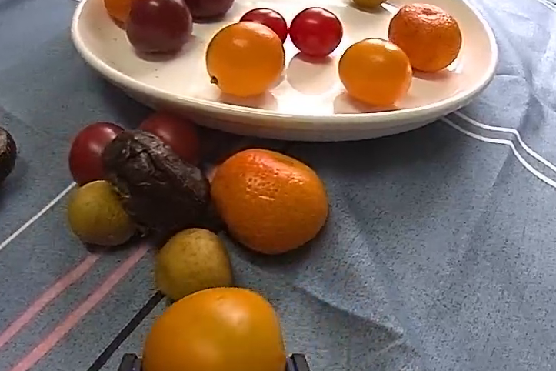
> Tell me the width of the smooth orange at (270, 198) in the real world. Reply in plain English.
Around 38 mm, I'd say.
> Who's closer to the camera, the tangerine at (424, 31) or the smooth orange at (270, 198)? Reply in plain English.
The smooth orange.
